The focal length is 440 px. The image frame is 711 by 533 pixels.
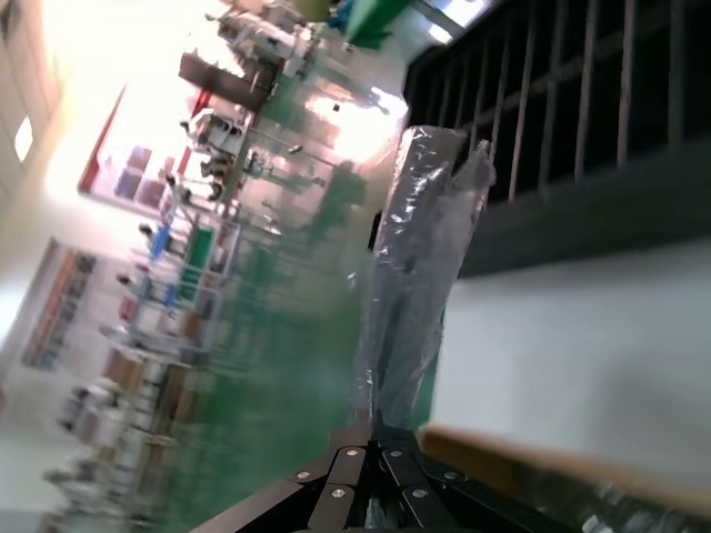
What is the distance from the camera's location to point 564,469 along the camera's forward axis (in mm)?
280

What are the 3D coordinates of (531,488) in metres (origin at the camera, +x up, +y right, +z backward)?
(-0.225, 0.180, -0.435)

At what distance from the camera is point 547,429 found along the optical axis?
47.2 cm

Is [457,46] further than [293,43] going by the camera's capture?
No

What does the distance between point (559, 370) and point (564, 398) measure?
3.1cm

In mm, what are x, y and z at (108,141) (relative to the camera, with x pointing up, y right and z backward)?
(1840, -3652, -6461)

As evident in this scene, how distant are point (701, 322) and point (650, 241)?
0.084m

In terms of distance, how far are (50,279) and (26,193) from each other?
4.100 feet

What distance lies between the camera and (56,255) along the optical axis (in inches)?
240.19

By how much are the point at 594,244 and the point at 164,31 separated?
7.937 metres

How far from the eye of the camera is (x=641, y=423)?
0.394 m

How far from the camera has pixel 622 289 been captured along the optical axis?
1.472 feet

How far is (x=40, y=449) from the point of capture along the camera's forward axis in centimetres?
568.6

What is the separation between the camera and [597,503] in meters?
0.376

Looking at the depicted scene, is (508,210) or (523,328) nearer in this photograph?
(508,210)

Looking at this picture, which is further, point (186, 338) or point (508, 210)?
point (186, 338)

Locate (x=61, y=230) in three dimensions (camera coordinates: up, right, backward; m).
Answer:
(0.488, -4.154, -6.163)

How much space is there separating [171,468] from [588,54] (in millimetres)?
6656

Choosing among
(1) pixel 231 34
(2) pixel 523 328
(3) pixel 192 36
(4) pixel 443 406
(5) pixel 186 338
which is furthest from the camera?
(3) pixel 192 36

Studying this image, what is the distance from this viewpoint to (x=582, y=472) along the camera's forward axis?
27.0 centimetres

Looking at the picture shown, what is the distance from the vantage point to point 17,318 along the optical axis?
5823 mm

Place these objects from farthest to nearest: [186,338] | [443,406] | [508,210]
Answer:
[186,338] → [443,406] → [508,210]

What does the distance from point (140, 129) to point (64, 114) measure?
3.337ft
